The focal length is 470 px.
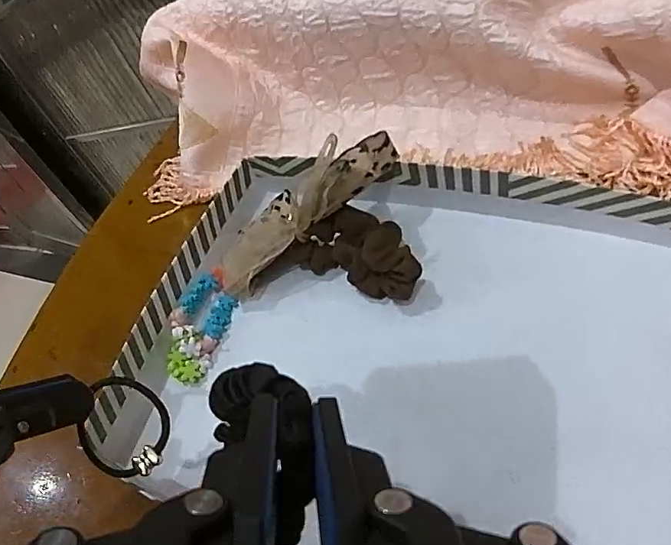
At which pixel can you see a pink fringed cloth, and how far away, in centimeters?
[538,34], 28.4 centimeters

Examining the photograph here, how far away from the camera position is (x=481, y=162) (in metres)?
0.303

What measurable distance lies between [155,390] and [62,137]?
1193 mm

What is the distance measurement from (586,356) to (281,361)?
6.58 inches

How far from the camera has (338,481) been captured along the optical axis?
8.5 cm

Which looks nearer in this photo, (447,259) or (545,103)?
(447,259)

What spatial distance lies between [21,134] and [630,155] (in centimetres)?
138.5

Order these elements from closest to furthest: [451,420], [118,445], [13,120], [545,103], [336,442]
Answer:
[336,442], [451,420], [118,445], [545,103], [13,120]

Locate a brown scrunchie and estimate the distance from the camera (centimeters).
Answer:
(378,257), 24.3 centimeters

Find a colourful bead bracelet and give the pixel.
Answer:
(196, 332)

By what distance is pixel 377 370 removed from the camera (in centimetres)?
24.2

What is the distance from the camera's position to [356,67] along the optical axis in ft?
1.128

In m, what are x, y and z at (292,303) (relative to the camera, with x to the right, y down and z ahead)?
(-0.026, 0.019, 0.282)

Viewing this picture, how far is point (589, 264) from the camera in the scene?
0.794 feet

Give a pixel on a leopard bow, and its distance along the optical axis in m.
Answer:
[299,213], 0.264 m

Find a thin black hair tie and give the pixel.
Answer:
(122, 428)

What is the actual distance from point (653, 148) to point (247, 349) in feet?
0.994

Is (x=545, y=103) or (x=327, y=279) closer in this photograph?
(x=327, y=279)

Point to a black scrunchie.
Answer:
(250, 387)

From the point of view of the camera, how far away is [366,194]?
0.309 meters

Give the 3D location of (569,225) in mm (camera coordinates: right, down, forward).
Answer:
(141, -29, 256)

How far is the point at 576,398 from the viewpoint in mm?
203

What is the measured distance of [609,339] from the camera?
21.4 centimetres
